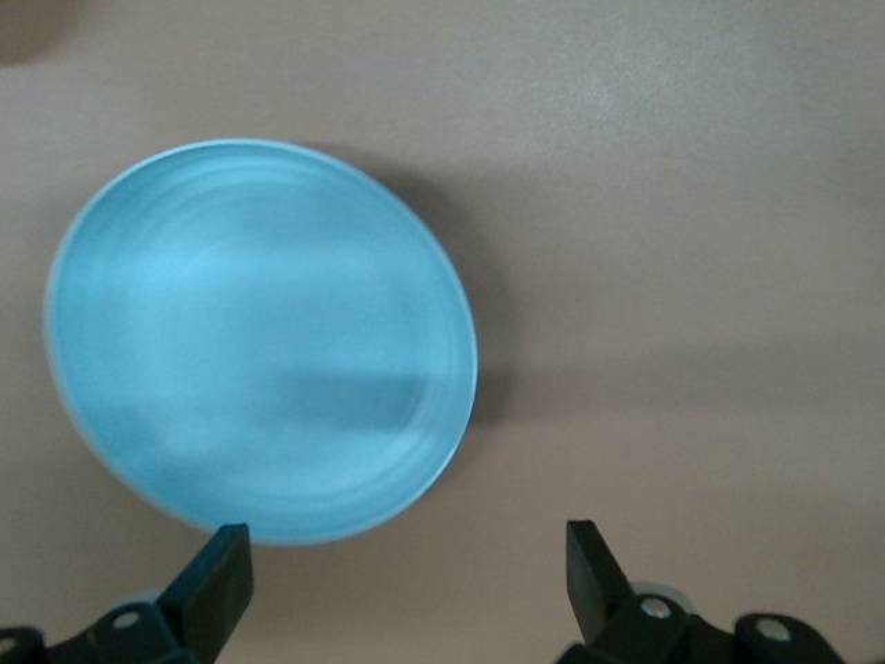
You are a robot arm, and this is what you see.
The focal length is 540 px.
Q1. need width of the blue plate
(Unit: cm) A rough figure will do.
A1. about 21 centimeters

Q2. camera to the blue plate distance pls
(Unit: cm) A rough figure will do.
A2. about 27 centimeters

